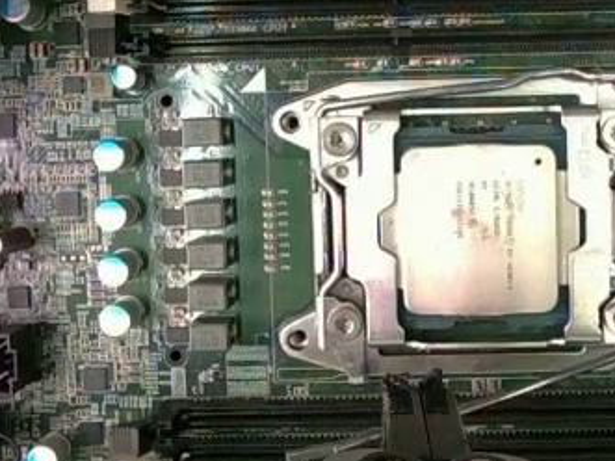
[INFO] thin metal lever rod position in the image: (539, 381)
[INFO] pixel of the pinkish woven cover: no pinkish woven cover in this image
